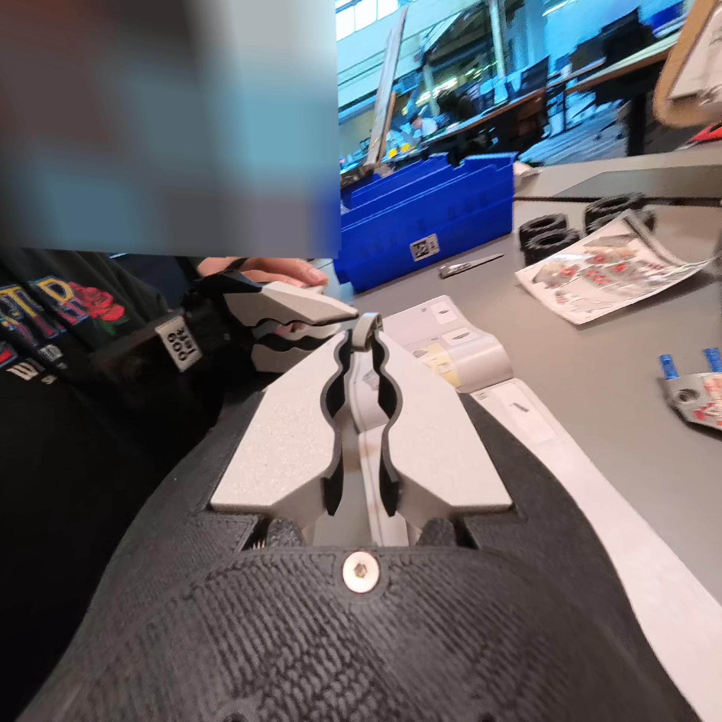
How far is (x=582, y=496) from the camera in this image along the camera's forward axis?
0.15 metres

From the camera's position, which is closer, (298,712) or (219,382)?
(298,712)

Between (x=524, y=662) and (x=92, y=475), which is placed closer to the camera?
(x=524, y=662)

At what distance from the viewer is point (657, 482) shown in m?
0.15

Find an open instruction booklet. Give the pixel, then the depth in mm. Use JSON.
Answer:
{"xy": [449, 343], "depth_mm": 275}

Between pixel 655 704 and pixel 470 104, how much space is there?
4.60 meters

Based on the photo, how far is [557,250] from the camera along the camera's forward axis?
1.071 feet

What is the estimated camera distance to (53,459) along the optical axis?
204 millimetres

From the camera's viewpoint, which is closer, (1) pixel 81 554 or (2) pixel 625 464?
(2) pixel 625 464

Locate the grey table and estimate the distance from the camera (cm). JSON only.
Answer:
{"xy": [586, 371], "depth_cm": 21.2}

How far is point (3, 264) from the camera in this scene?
22.3 centimetres

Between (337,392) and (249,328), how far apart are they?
0.478 feet

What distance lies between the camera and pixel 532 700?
0.124 ft

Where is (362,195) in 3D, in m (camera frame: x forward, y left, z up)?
(0.853, -0.004, 0.466)

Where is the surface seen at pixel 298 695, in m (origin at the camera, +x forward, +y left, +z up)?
(0.038, 0.008, -0.042)

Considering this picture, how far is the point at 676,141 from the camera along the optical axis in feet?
6.34

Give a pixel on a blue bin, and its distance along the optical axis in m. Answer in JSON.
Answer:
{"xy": [430, 211], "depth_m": 0.443}

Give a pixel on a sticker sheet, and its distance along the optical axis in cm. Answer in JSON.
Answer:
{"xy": [609, 274], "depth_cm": 28.8}

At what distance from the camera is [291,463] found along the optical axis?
2.83 inches

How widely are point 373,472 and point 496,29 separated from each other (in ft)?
20.88

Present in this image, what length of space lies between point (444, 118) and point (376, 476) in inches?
185.75
